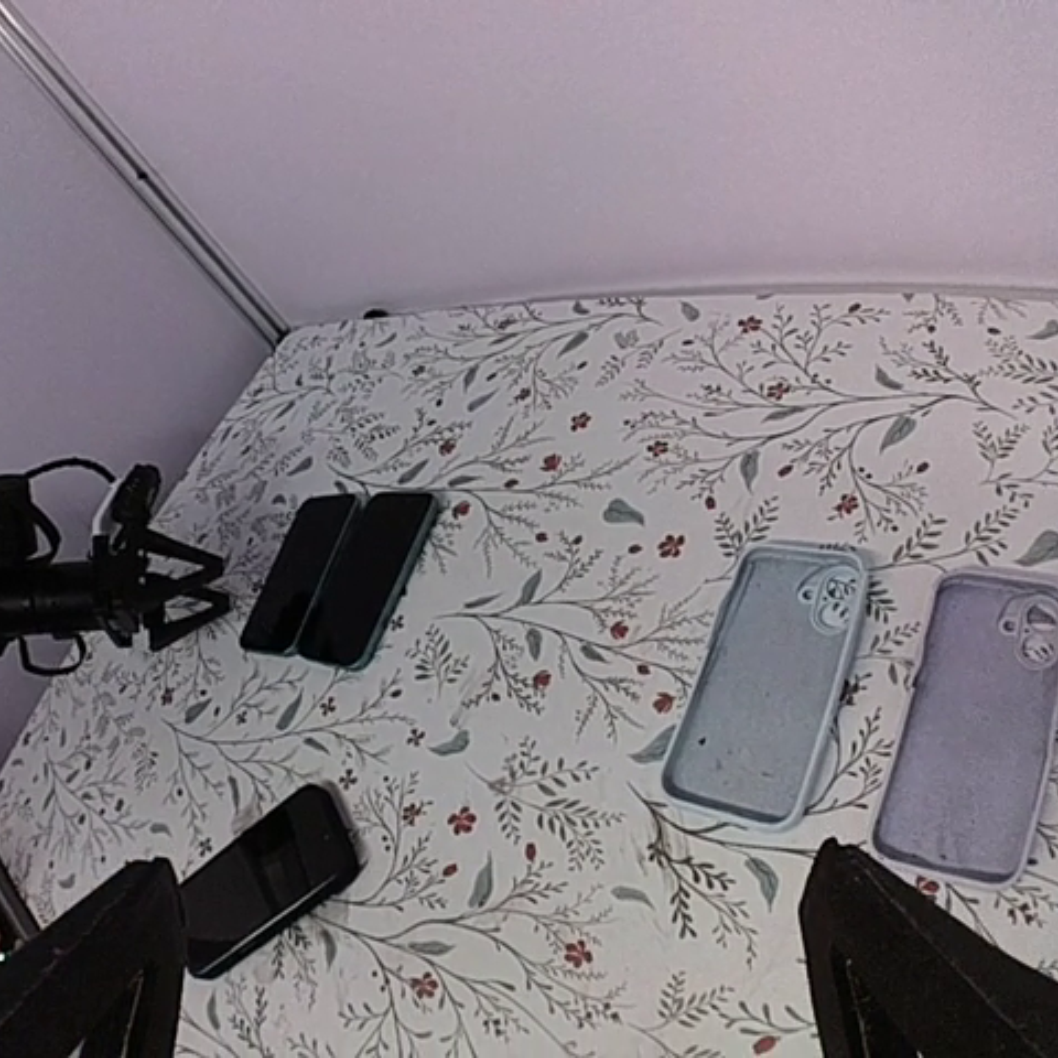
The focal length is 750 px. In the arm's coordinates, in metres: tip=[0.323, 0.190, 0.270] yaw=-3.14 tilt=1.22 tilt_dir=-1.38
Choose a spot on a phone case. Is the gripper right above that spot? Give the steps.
Phone case: at (750, 743)
Going straight down, the gripper lands at: (777, 999)
Offset right in the picture ≈ 0.009 m, after correcting for the viewing angle (in raw pixels, the point is left of the landing spot)
Offset up in the picture ≈ 0.124 m
Picture right, in the arm's axes = (cos(yaw), sin(yaw)) = (cos(-3.14), sin(-3.14)) = (-1.000, -0.002)
Picture up, in the arm's axes = (-sin(yaw), cos(yaw)) = (0.002, -1.000)
Move = offset right × picture right + offset up × picture up = 0.009 × (-1.000, -0.002) + 0.124 × (0.002, -1.000) = (-0.009, -0.124) m
New position = tip + move = (0.323, 0.190) + (-0.009, -0.124) = (0.314, 0.066) m
Length of the move = √((-0.009)² + (-0.124)²) = 0.124 m
Lined up (within 0.02 m)? 0.124 ≥ 0.02, so no
